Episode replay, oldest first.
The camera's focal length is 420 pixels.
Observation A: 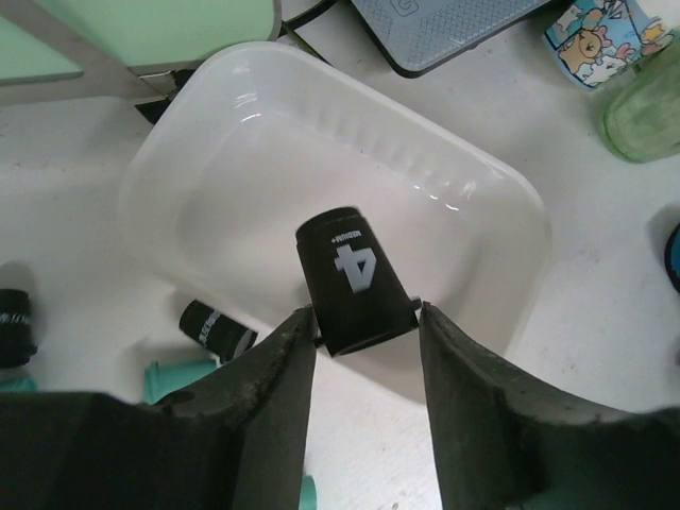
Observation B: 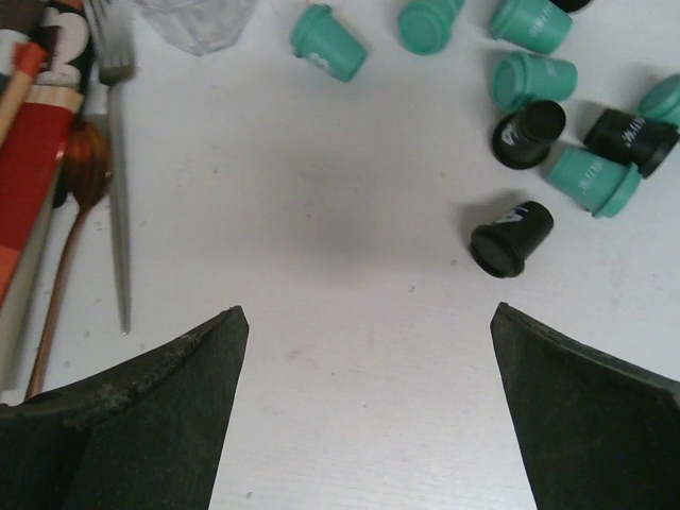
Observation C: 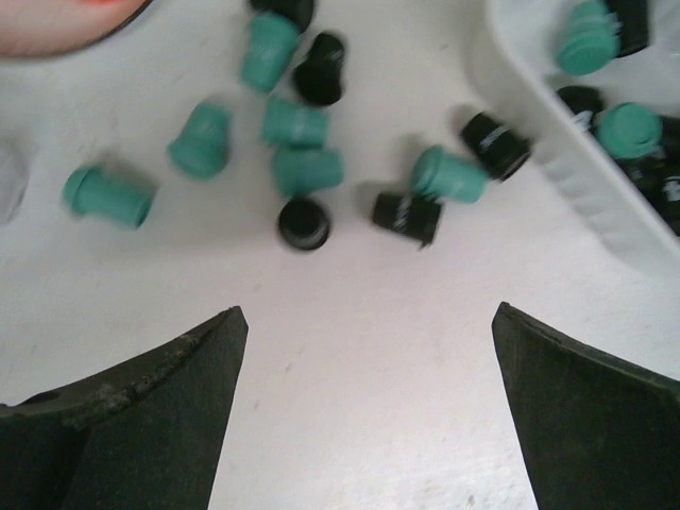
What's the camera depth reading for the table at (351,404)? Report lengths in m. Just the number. 0.276
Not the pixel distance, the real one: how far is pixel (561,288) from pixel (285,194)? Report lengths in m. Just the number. 0.202
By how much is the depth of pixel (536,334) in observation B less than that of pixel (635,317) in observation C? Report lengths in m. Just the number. 0.186
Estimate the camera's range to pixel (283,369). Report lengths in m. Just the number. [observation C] 0.276
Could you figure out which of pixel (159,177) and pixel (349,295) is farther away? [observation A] pixel (159,177)
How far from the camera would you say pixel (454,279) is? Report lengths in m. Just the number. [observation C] 0.288
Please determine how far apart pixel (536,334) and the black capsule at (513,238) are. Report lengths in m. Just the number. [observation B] 0.138
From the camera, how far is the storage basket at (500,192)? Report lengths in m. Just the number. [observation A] 0.279
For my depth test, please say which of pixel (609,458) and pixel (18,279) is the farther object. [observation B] pixel (18,279)
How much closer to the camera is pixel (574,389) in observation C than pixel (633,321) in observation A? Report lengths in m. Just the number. 0.235
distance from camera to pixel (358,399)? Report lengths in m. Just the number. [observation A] 0.287
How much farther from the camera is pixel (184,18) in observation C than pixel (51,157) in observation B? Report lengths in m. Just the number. 0.042
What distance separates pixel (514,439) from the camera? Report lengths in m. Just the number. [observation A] 0.062
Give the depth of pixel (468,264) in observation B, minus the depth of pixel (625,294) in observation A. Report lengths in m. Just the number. -0.068
